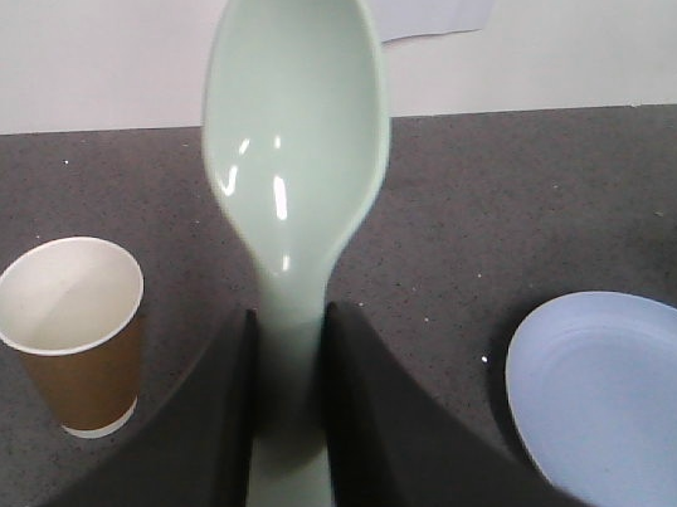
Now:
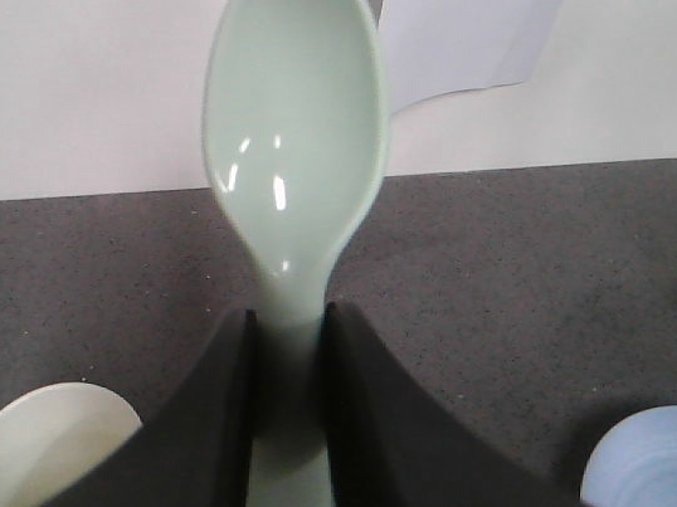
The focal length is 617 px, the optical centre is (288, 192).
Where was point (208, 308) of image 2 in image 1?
[198, 221]
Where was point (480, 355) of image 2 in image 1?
[433, 258]
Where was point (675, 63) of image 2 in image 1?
[615, 14]
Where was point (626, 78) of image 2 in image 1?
[571, 28]
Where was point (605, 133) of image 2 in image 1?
[557, 81]
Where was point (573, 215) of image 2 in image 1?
[525, 151]
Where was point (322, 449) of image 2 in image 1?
on the gripper
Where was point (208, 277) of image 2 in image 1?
[198, 197]
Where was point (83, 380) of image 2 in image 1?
hidden
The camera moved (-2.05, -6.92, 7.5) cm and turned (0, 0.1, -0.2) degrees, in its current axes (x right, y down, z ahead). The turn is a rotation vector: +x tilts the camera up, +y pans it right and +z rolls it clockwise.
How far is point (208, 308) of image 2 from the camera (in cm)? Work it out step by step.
Match in image 1: (198, 221)
Lens distortion: small
With the camera's turn undone = (198, 221) rotated by (0, -0.1, 0.2) degrees = (197, 221)
Shift in y = 221 - 308 = -87 px
Pixels from centre = 221 - 192 = 29 px
Depth = (focal length * move down - pixels from centre * move ahead) / shift = (617 * (-6.92) - 29 * 7.5) / (-87) = (-4269.64 - 217.5) / (-87) = -4487.14 / (-87) = 51.6 cm
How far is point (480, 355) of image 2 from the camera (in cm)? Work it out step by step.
Match in image 1: (433, 258)
Lens distortion: small
With the camera's turn undone = (433, 258) rotated by (0, -0.1, 0.2) degrees = (432, 258)
Shift in y = 258 - 355 = -97 px
Pixels from centre = 258 - 192 = 66 px
Depth = (focal length * move down - pixels from centre * move ahead) / shift = (617 * (-6.92) - 66 * 7.5) / (-97) = (-4269.64 - 495) / (-97) = -4764.64 / (-97) = 49.1 cm
